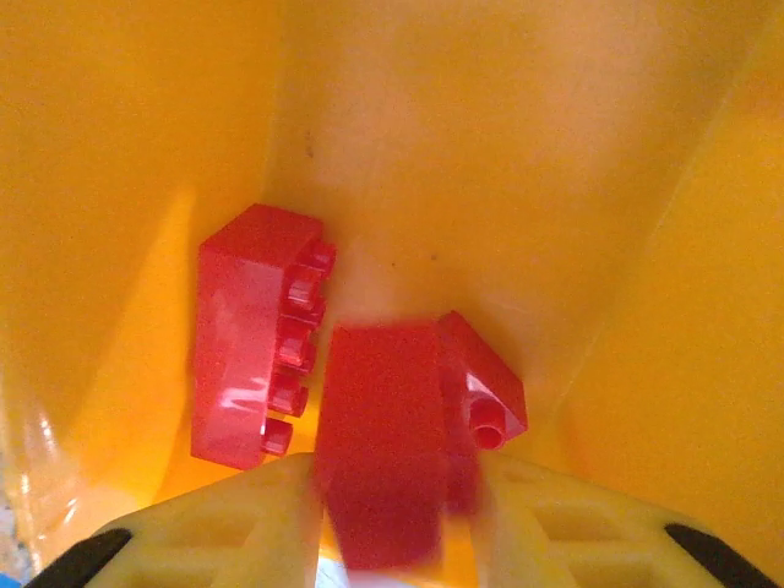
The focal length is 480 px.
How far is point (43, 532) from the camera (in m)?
0.087
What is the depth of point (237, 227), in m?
0.109
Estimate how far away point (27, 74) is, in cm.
5.7
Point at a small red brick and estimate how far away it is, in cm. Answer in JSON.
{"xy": [490, 385], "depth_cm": 12.0}
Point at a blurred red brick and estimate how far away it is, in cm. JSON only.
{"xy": [380, 455], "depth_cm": 7.7}
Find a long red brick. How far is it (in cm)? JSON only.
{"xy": [251, 344], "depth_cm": 10.7}
